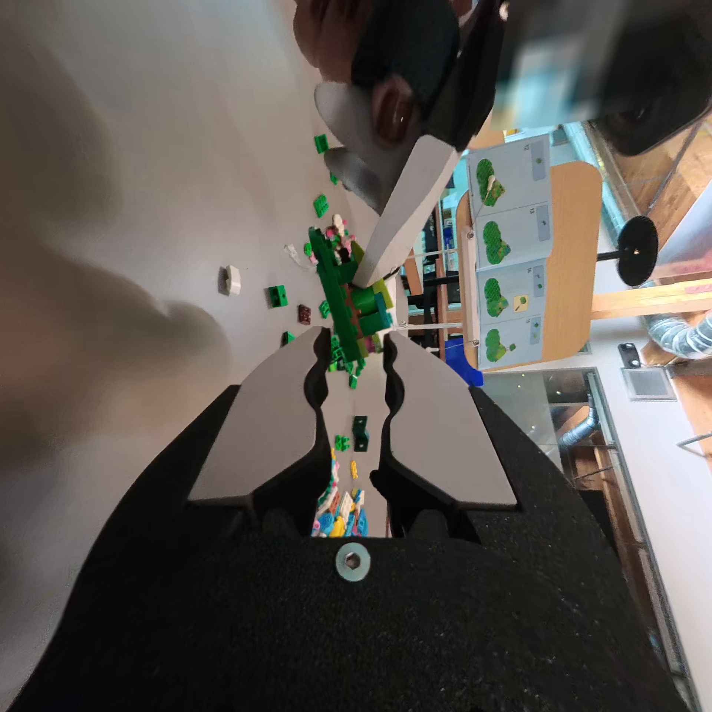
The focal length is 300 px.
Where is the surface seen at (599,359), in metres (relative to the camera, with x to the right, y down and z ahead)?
(2.945, 0.038, 3.619)

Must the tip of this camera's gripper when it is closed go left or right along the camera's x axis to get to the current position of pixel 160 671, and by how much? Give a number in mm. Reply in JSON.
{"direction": "left", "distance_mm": 26}

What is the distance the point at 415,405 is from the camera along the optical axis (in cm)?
8.6

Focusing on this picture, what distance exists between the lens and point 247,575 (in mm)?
47

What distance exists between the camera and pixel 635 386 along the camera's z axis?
3.356 m

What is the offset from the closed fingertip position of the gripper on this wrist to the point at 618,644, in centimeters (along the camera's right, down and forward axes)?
(3.8, 5.3, -9.9)

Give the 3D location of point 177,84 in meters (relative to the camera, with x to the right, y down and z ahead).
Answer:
(-0.097, -0.148, 0.163)

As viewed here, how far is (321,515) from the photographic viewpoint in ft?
0.926

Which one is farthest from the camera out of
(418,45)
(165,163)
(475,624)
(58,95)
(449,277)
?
(449,277)

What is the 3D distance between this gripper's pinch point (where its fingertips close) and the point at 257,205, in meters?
0.151

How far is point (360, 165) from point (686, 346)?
141.92 inches

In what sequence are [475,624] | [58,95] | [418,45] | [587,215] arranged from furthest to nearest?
[587,215]
[58,95]
[418,45]
[475,624]

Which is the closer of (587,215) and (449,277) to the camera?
(587,215)

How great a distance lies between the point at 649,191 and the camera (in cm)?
399.9

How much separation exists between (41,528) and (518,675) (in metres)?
0.140

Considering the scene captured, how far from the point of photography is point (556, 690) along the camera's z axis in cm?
3.8

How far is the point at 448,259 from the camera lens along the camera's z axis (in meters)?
4.876

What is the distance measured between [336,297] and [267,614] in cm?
9.9

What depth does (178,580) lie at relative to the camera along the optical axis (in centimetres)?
4.7

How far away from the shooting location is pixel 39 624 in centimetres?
9.6

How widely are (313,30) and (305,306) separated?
0.581 ft

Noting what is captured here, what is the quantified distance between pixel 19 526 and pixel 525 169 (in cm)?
63.6

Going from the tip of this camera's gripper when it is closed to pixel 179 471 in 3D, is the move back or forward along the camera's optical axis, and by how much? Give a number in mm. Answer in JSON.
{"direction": "back", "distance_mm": 76}

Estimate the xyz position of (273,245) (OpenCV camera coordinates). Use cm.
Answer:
(-6.7, -8.9, 24.0)

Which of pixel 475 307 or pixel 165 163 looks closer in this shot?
pixel 165 163

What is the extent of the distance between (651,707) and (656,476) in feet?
14.315

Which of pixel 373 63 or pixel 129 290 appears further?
pixel 129 290
